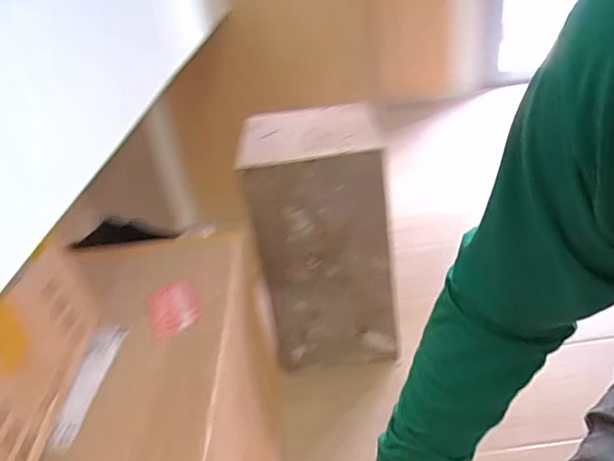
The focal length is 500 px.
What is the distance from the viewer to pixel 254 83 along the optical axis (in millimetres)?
1211

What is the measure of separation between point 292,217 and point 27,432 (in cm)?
50.7

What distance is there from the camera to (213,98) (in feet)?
3.856

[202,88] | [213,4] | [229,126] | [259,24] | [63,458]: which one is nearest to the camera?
[63,458]

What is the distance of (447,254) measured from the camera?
1.226m

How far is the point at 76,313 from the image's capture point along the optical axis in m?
0.512

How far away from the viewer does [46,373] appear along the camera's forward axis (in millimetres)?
449

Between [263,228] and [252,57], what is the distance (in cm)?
48.2

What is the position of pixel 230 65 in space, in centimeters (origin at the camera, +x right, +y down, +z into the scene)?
(-16.8, -36.2, 109.7)

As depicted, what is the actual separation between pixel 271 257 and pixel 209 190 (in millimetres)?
637

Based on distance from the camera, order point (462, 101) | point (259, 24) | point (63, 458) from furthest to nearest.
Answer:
point (462, 101)
point (259, 24)
point (63, 458)

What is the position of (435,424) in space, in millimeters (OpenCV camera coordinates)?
(109, 164, 418)

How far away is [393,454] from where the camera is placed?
42.6 centimetres

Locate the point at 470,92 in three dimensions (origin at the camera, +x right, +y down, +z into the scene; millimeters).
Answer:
(755, -639, 2282)

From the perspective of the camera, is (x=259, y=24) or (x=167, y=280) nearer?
(x=167, y=280)

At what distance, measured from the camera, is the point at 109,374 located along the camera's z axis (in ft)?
1.667

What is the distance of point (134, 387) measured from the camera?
1.656ft

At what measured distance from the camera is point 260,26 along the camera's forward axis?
1.015 metres

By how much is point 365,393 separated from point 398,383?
0.219ft

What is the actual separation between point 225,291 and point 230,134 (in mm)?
815

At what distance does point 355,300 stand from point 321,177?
259 millimetres

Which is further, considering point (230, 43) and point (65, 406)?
point (230, 43)

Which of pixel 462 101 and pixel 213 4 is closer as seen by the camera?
pixel 213 4
